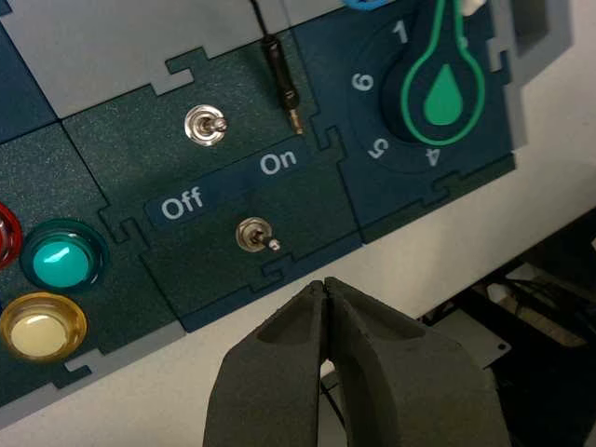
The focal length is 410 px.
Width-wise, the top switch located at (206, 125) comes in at 1.7 cm.
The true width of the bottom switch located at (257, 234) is 1.7 cm.
